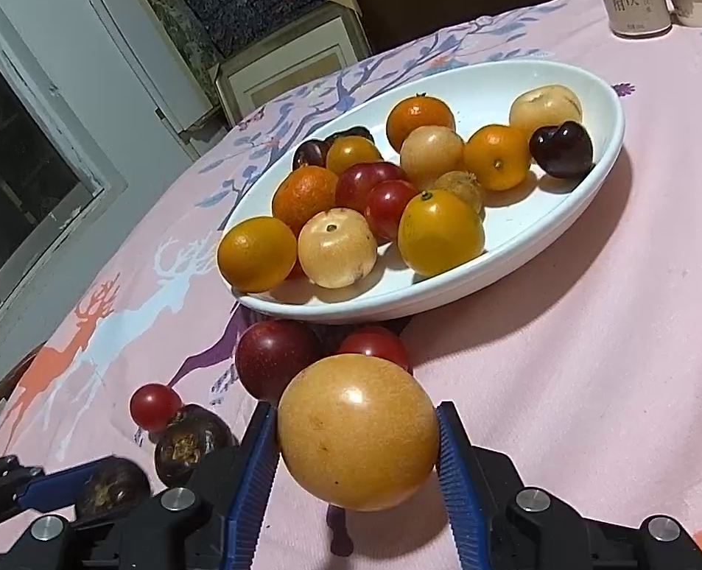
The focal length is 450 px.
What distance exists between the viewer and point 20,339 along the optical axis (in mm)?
1062

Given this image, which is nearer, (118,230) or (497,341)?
(497,341)

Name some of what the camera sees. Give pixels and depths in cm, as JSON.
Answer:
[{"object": "yellow-orange round fruit", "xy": [359, 431], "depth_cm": 10.2}]

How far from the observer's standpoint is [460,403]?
0.160m

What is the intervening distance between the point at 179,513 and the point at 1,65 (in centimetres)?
166.2

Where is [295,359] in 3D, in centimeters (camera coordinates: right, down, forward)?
(-2.3, 3.0, 18.3)

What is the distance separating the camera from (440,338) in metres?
0.188

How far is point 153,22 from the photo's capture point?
54.77 inches

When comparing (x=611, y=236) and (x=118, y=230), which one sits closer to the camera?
(x=611, y=236)

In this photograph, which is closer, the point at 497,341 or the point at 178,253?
the point at 497,341

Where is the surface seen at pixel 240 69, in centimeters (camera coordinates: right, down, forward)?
(-40.3, -78.7, 149.0)

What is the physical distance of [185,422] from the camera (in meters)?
0.185

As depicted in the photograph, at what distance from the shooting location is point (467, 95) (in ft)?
1.056

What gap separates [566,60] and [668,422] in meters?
0.351

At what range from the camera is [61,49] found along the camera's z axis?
3.731ft

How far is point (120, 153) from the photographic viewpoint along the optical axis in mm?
1356

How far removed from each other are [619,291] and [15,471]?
0.284m

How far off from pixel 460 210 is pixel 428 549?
12.6 cm
